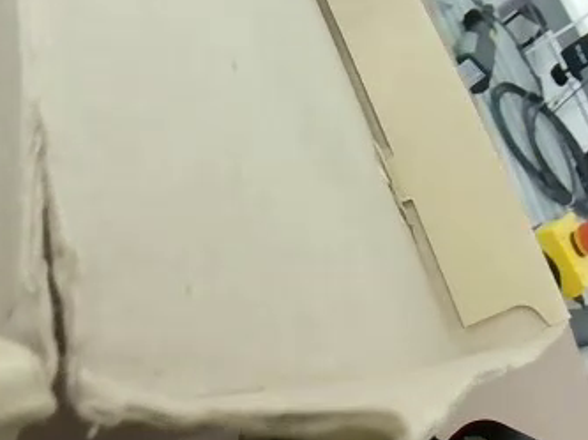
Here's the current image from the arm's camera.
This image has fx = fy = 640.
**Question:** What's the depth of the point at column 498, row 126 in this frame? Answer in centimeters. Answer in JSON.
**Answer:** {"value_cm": 75.5}

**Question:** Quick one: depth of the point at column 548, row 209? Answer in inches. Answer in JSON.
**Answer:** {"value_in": 29.2}

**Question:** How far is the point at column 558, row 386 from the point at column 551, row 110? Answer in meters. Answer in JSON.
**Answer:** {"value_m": 0.635}

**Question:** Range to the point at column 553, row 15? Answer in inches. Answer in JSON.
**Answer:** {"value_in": 37.9}

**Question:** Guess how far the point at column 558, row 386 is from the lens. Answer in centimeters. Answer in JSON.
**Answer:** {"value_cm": 34.7}

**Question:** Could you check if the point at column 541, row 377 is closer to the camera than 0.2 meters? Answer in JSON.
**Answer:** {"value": false}

